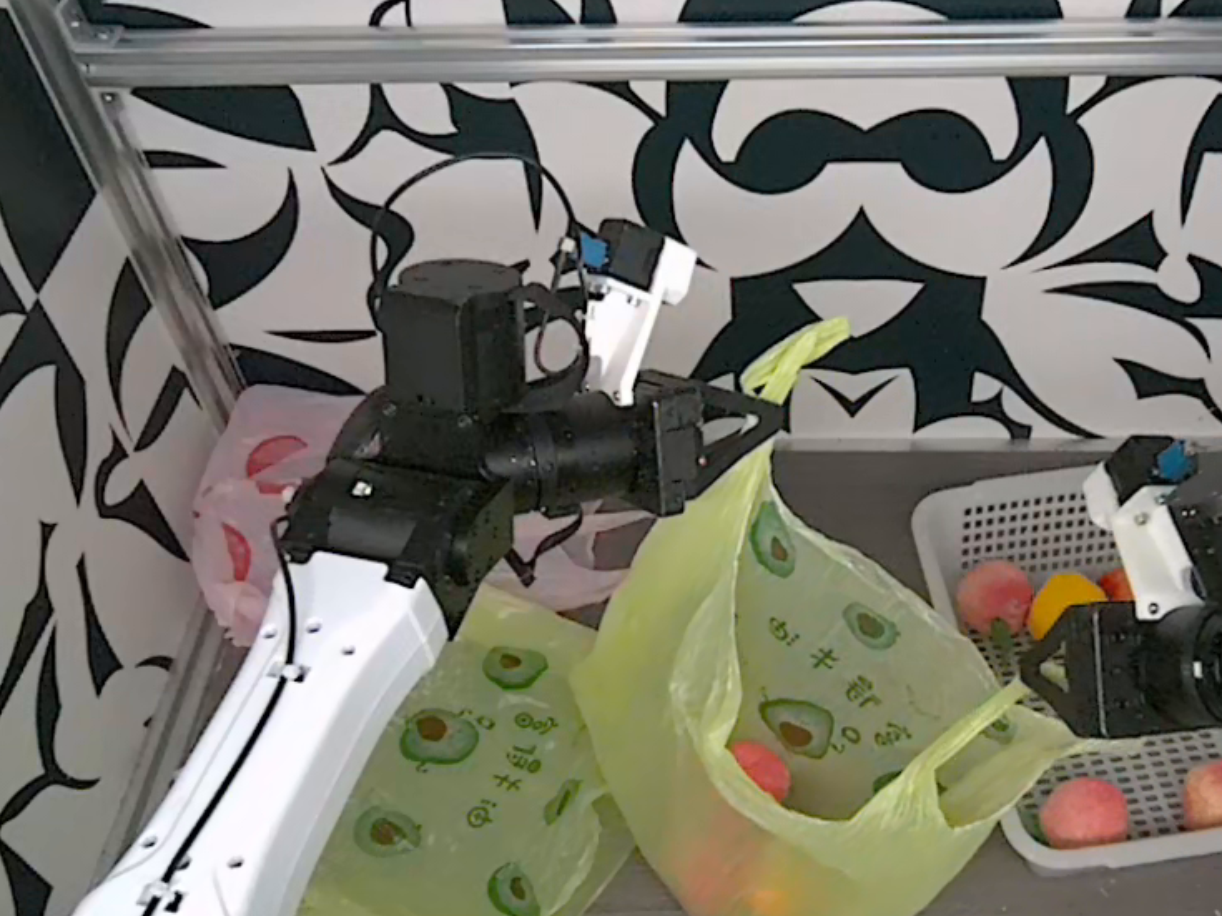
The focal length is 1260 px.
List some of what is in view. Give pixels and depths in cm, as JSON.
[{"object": "peach back basket", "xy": [1221, 790], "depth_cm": 92.5}, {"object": "aluminium frame bar", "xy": [98, 45], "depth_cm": 93.0}]
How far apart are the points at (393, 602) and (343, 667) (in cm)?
3.4
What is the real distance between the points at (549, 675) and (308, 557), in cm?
50.8
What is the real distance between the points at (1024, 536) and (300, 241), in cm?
67.5
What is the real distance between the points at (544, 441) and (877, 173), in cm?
53.0
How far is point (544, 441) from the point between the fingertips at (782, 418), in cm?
15.1
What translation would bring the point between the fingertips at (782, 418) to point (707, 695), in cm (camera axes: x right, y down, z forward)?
-4.4, 16.1, 2.2
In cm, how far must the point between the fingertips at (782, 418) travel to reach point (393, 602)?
27.6
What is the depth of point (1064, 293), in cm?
114.2
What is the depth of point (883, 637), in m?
0.771
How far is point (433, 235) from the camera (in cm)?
108.1
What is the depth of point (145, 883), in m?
0.444
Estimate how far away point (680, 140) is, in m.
1.025
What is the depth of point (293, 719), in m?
0.483
